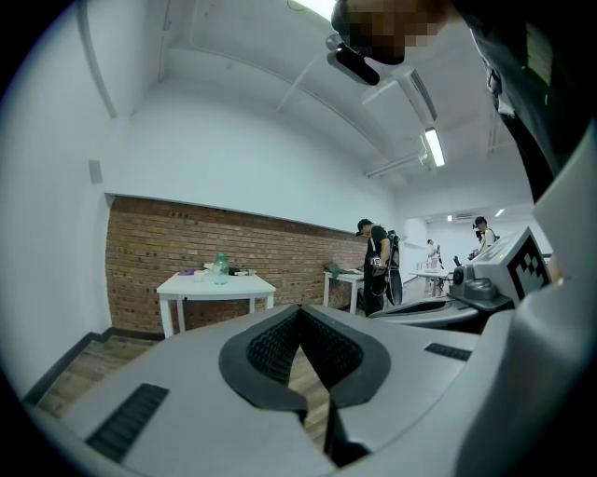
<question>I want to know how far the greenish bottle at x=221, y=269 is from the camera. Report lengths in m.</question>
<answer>0.98 meters</answer>
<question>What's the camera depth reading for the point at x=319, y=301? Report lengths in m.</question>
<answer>2.07 meters</answer>
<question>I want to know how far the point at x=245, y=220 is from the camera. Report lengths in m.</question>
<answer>1.55 meters</answer>
